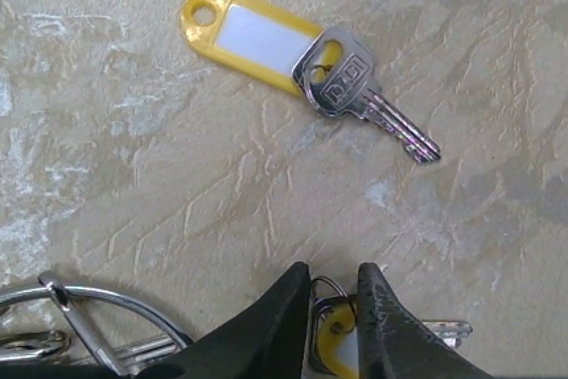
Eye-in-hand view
> In a left-right mirrored copy of the photo, which side of the yellow-tagged key located at (230, 25) is the silver key located at (348, 89) on, left or right?
Left
> If someone named the wrong side of the yellow-tagged key located at (230, 25) for the silver key located at (348, 89) from the camera's view, which side would the error say: right or left?
Left
